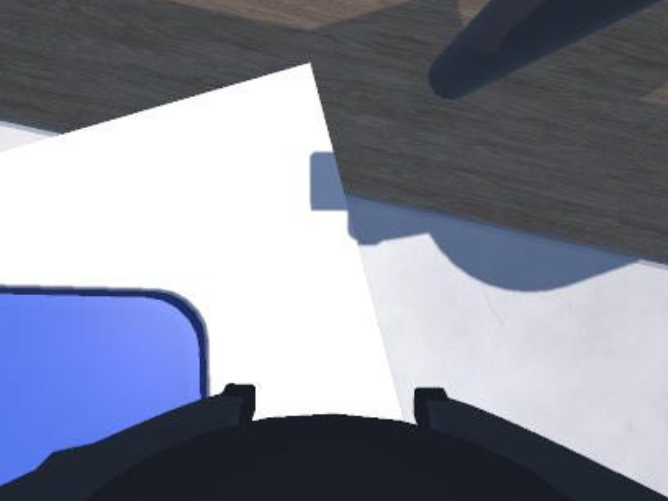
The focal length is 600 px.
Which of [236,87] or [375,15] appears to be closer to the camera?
[236,87]

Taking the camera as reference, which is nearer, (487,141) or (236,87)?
(236,87)

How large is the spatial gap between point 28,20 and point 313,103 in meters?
1.16

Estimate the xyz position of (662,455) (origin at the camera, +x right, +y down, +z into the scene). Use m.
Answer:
(0.152, 0.095, 0.281)

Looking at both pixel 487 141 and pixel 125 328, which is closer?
pixel 125 328

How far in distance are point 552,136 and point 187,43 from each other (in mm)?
739

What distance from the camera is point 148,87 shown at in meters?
1.18

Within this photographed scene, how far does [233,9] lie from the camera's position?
3.781 feet

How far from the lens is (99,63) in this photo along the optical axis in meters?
1.18

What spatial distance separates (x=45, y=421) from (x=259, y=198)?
151mm

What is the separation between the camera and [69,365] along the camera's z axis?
278 millimetres

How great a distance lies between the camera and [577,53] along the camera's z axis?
1.15 meters

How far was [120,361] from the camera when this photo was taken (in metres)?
0.28

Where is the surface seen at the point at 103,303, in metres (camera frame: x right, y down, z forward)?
(-0.103, 0.024, 0.263)

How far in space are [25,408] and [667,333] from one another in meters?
0.30

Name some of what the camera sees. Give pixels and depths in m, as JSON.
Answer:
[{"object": "tray", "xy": [56, 374], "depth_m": 0.279}]

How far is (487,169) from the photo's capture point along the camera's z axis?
1.19 m

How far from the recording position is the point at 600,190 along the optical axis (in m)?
1.19
